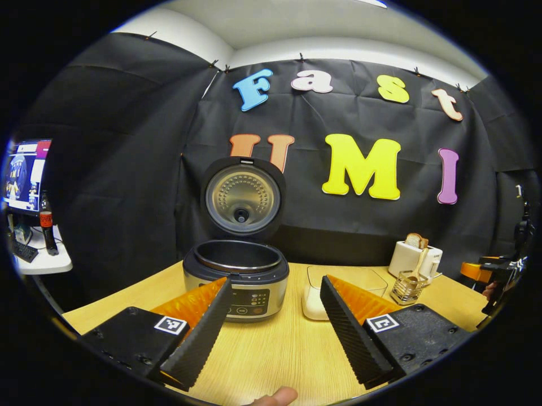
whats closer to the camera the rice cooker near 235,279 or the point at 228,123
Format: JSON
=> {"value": "rice cooker near 235,279"}
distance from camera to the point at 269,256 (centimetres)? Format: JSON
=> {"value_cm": 39.1}
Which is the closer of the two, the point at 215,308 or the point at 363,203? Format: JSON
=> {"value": "point at 215,308"}
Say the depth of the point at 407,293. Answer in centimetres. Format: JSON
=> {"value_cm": 30.4}
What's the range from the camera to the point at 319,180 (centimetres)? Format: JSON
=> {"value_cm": 69.9}
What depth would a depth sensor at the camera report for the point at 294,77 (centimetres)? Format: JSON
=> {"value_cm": 74.8}
